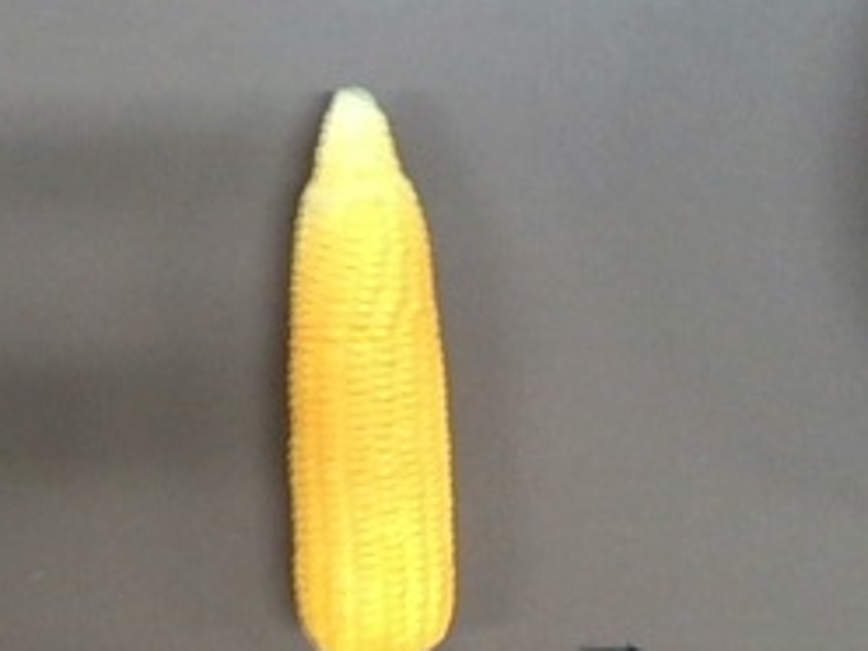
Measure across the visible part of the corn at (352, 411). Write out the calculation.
Actual size ≈ 4.8 cm
Edge pixels: (292, 414), (446, 408)
Size in the image = √((446 - 292)² + (414 - 408)²) = 154 px
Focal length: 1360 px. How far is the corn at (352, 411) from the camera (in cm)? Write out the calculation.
Distance from the camera = focal length · actual size / size in the image = 1360 · 4.8 / 154 = 42.4 cm
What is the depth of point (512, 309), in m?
0.443
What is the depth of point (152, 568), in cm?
46.0
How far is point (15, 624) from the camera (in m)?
0.464
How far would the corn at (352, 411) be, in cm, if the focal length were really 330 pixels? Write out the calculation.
Distance from the camera = focal length · actual size / size in the image = 330 · 4.8 / 154 = 10.3 cm
